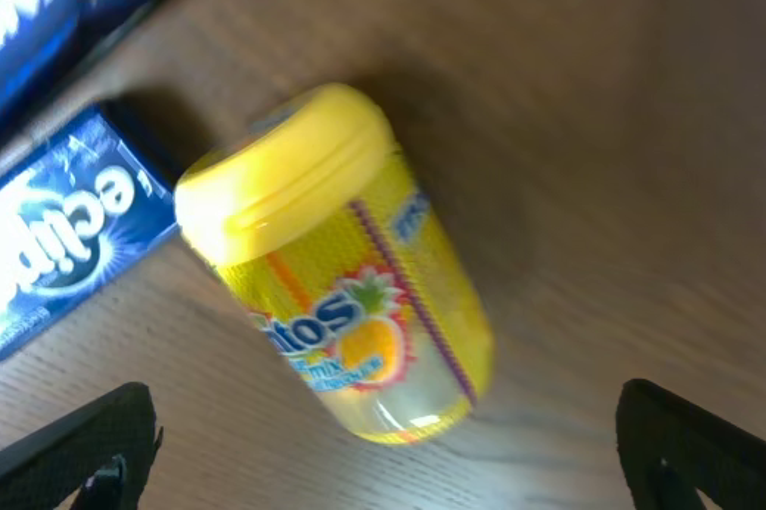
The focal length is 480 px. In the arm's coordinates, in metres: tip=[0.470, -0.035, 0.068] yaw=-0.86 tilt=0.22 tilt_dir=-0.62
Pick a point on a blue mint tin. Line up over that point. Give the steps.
Blue mint tin: pixel (64, 223)
Spot straight below the gripper: (357, 349)
Error right in the picture ≈ -0.069 m
Error up in the picture ≈ 0.028 m
Picture right, in the arm's axes = (cos(yaw), sin(yaw)) = (cos(-0.86), sin(-0.86)) = (0.652, -0.758)
Picture up, in the arm's axes = (-sin(yaw), cos(yaw)) = (0.758, 0.652)
Move = error right × picture right + error up × picture up = -0.069 × (0.652, -0.758) + 0.028 × (0.758, 0.652) = (-0.024, 0.071) m
Target = tip + move = (0.470, -0.035) + (-0.024, 0.071) = (0.446, 0.036) m
Distance to move = √((-0.024)² + 0.071²) = 0.075 m
Lined up already (within 0.02 m)? 0.075 ≥ 0.02, so no
